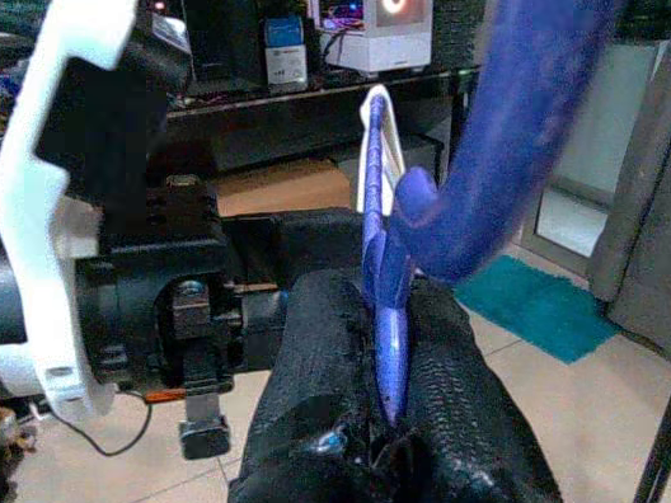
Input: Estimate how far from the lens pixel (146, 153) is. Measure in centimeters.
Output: 11.9
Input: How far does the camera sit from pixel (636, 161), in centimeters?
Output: 112.0
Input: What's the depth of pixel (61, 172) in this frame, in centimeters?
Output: 10.9
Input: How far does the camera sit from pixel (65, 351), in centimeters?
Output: 12.7
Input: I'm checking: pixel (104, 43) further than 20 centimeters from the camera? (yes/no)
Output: no
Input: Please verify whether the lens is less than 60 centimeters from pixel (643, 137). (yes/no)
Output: no
